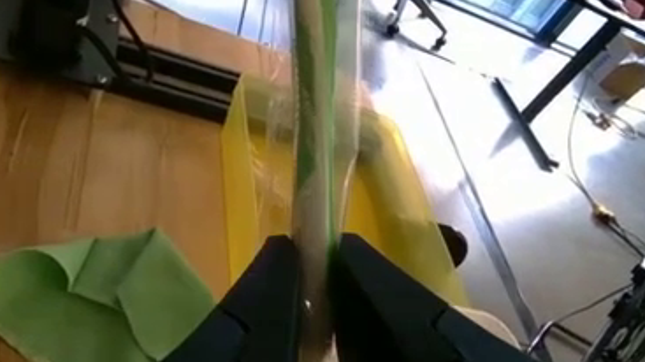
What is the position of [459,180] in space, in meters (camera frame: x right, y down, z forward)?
(0.577, -0.006, 2.513)

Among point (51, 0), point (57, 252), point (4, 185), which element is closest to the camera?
point (57, 252)

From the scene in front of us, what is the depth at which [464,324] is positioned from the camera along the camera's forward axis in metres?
0.072

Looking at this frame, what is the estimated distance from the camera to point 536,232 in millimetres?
2518

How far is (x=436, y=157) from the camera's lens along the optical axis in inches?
101.07

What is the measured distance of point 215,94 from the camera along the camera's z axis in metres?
0.604

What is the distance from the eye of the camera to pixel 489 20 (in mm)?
4070

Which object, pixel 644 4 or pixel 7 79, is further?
pixel 644 4

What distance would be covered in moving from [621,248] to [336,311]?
3030 mm

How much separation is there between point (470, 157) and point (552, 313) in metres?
0.818

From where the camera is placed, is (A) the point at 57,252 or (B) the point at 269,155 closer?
(A) the point at 57,252

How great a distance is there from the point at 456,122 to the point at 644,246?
3.531ft

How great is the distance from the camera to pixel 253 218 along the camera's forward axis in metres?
0.426

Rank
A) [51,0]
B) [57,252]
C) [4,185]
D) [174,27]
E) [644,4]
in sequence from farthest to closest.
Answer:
[644,4]
[174,27]
[51,0]
[4,185]
[57,252]

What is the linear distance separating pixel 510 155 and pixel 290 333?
118.51 inches

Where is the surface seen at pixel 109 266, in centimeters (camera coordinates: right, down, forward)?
(-15.1, 6.0, 39.2)

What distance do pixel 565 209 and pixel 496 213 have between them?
0.528 metres

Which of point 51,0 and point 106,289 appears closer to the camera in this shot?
point 106,289

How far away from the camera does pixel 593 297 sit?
2.370 m

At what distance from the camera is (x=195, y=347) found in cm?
6.4

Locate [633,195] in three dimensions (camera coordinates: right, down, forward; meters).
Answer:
(1.689, 0.078, 3.293)

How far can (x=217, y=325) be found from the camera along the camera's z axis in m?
0.069

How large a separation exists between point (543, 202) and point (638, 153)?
4.942 feet
